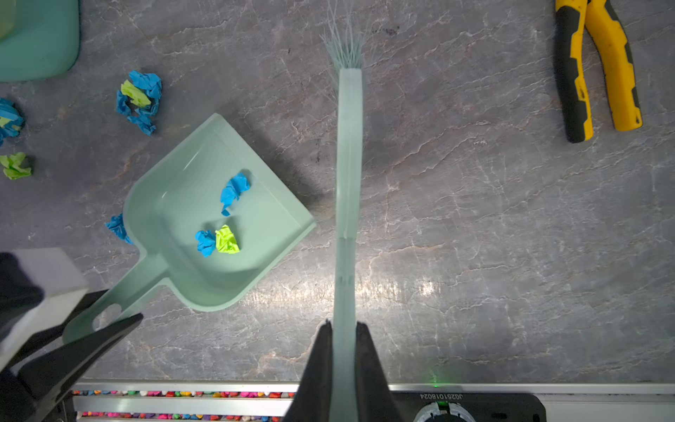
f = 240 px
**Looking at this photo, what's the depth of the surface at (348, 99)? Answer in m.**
Somewhere near 0.095 metres.

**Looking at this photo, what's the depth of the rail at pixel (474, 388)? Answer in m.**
Somewhere near 0.257 metres.

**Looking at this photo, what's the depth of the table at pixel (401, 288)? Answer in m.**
Somewhere near 0.257 metres.

